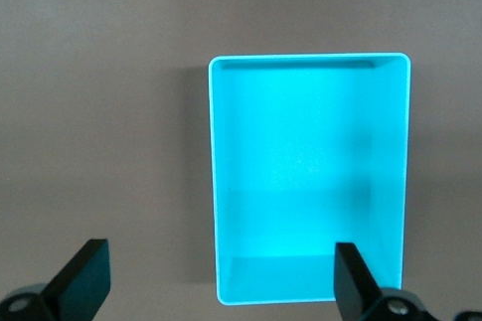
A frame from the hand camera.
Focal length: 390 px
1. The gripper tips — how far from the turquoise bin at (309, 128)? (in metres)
0.406 metres.
